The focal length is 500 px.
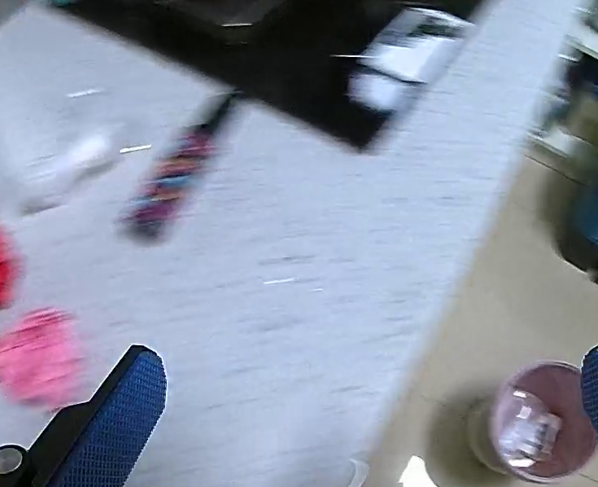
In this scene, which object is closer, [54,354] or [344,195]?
[54,354]

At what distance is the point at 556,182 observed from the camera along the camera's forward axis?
1289 millimetres

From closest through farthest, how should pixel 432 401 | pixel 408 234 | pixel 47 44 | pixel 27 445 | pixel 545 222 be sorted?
pixel 27 445, pixel 408 234, pixel 47 44, pixel 432 401, pixel 545 222

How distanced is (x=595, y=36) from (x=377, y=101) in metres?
0.981

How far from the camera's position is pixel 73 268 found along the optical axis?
11.87 inches

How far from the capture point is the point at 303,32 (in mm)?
400

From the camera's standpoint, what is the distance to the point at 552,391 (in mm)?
827

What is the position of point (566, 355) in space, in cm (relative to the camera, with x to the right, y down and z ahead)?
(61.8, 27.4, 103.4)

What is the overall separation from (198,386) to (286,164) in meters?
0.158

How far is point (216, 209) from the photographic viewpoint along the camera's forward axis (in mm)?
321

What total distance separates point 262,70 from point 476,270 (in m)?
0.927

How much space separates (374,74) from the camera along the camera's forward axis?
37.2cm

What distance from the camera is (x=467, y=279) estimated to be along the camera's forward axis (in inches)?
45.22

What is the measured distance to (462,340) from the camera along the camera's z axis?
3.517 ft

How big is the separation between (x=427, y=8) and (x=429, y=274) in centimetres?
27.2

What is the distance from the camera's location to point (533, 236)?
1.204 meters

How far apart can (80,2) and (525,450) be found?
1003mm

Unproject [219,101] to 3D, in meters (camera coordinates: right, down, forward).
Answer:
(-0.063, -0.107, 0.370)

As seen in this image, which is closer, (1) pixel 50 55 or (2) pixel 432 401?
(1) pixel 50 55

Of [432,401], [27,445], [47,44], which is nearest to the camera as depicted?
[27,445]

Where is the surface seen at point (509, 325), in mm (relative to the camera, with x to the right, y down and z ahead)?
(486, 197, 1084)

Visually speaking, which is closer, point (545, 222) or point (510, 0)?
point (510, 0)

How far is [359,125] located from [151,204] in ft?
0.504
